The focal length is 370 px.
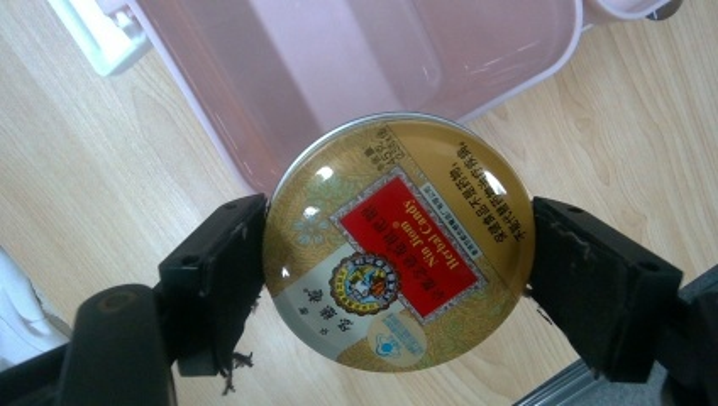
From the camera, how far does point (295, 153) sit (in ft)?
0.859

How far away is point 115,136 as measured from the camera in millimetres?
242

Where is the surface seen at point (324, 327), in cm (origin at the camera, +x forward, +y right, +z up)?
(9.1, -0.8, -3.1)

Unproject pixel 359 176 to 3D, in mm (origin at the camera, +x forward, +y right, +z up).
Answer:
(83, 0, 6)

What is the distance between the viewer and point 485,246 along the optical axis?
88 mm

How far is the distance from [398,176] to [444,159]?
0.011m

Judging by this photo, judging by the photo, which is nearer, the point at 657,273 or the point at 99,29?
the point at 657,273

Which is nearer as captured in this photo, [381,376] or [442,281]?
[442,281]

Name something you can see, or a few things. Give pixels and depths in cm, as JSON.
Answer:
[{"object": "round gold candy tin", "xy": [398, 244], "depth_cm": 8.6}]

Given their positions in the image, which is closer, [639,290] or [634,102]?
[639,290]

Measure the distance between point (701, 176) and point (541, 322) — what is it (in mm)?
198

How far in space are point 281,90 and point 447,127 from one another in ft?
0.644

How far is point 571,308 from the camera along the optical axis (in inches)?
3.14

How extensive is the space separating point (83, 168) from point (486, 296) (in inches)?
10.46

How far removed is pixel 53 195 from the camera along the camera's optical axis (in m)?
0.241

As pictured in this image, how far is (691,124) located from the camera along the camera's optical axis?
0.321 meters

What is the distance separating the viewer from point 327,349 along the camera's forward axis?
0.093 meters

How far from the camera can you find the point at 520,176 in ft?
0.974
